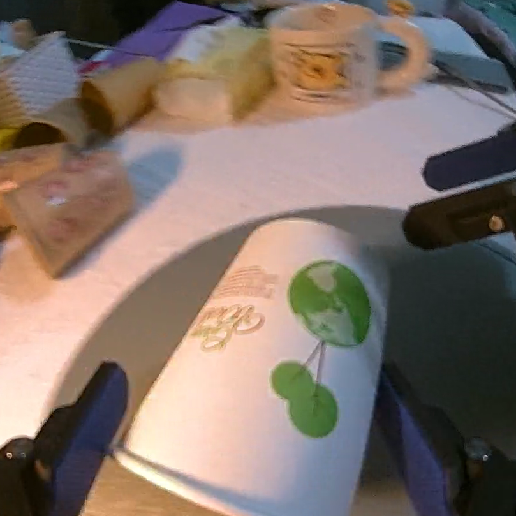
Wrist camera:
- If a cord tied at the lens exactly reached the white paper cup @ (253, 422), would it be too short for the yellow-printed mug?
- yes
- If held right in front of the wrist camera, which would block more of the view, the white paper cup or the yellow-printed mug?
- the yellow-printed mug
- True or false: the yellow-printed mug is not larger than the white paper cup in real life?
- false
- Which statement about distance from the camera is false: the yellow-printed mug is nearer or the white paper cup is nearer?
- the yellow-printed mug is nearer
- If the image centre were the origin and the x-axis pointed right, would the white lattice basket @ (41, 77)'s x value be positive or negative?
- negative
